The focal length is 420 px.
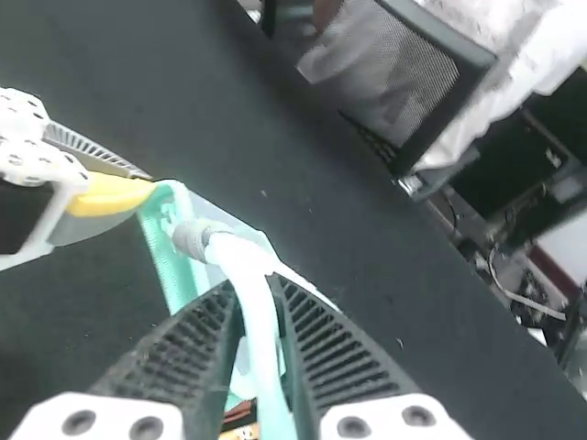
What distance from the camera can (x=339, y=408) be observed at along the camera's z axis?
0.255 ft

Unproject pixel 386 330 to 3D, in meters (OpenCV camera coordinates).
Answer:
(0.103, 0.121, 0.436)

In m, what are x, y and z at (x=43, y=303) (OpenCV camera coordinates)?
(-0.199, 0.073, 0.340)

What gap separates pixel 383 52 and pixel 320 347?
0.661m

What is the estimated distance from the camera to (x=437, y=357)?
1.445 ft

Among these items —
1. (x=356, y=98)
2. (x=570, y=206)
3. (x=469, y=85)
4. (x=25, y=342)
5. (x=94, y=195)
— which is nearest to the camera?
(x=94, y=195)

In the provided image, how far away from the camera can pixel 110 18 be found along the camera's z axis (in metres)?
0.556

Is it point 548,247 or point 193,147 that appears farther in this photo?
point 548,247

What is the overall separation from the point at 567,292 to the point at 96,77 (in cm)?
236.5

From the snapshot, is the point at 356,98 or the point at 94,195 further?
the point at 356,98

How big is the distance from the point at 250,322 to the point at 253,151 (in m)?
0.411

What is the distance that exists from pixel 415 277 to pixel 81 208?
0.405 m

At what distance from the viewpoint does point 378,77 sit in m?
0.705

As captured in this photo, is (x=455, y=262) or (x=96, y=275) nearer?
(x=96, y=275)

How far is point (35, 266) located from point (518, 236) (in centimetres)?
233.0

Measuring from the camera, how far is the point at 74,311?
0.345 metres

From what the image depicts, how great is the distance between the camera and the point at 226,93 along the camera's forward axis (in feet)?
1.809

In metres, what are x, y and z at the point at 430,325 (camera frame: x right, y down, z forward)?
(0.156, 0.123, 0.459)

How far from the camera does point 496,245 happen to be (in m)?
2.173

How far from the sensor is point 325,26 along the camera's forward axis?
29.24 inches

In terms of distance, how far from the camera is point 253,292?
4.71 inches

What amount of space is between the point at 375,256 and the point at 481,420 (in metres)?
0.194

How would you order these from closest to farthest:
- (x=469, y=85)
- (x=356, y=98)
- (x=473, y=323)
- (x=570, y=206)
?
(x=473, y=323), (x=469, y=85), (x=356, y=98), (x=570, y=206)
